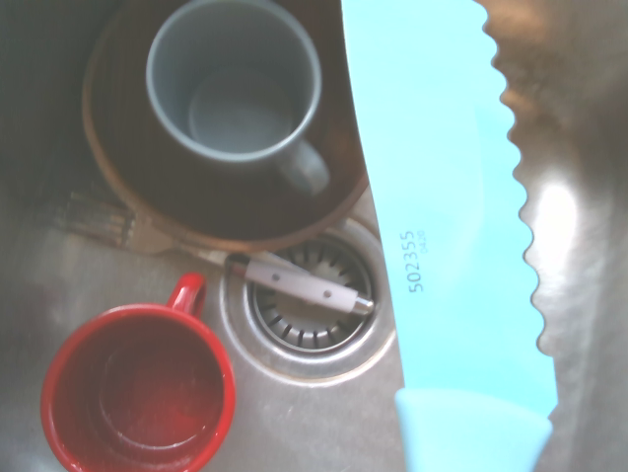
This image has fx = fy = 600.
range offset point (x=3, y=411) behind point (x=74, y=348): 0.067 meters.
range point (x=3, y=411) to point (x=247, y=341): 0.151 meters.
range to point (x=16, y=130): 0.345 meters.
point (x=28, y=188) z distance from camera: 0.372 meters.
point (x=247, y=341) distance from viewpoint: 0.380 meters.
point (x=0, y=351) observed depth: 0.367 meters.
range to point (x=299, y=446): 0.372 meters.
